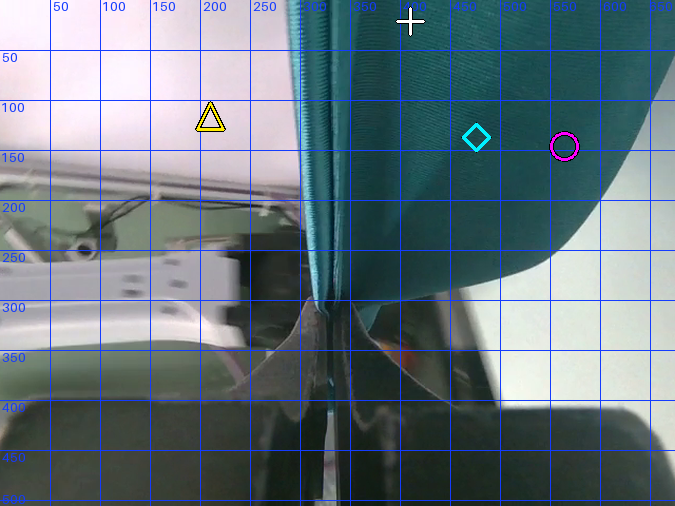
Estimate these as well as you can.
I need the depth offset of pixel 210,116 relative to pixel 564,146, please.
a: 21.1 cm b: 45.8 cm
b
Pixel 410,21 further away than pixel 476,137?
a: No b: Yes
a
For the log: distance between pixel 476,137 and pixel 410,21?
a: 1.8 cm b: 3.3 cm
b
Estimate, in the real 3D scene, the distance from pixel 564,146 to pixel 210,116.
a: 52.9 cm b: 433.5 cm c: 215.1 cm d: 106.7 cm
a
